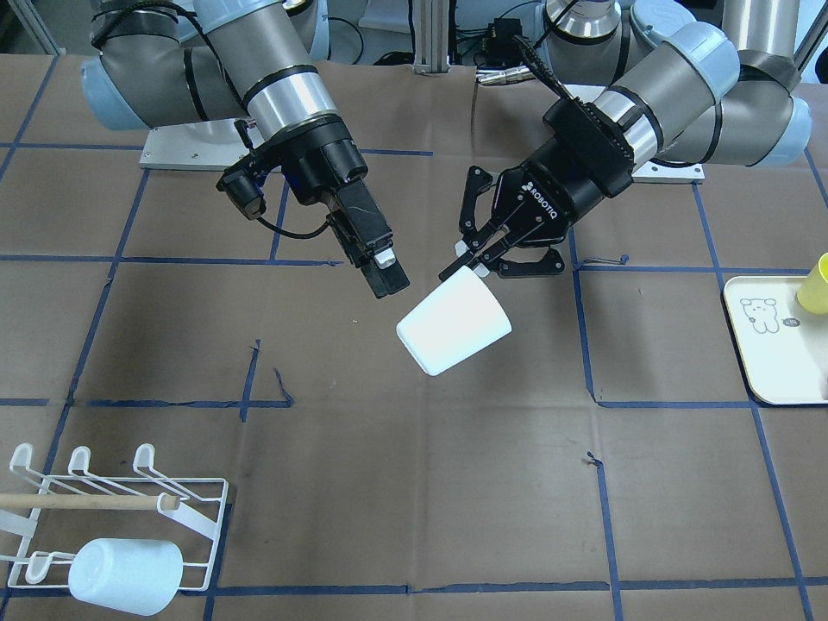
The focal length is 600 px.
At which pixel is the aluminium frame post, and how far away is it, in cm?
(430, 17), 109.0 cm
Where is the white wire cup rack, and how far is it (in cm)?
(69, 514), 75.6 cm
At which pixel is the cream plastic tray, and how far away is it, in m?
(788, 354), 0.920 m
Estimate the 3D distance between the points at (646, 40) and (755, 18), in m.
0.330
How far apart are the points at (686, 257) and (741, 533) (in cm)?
43.9
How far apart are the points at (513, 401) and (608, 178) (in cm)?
45.7
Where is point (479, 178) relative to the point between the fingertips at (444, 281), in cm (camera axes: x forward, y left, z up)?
-0.7, -3.1, 9.2
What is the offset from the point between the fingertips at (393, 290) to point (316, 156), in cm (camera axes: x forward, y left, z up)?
-5.2, 6.2, 11.8
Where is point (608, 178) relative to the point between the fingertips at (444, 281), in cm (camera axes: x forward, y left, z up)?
-7.6, -13.2, 7.7
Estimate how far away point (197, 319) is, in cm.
90.5
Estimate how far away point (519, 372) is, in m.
0.889
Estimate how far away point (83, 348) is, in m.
0.870
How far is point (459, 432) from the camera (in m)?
0.835
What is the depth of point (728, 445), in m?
0.843
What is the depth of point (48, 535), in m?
0.743
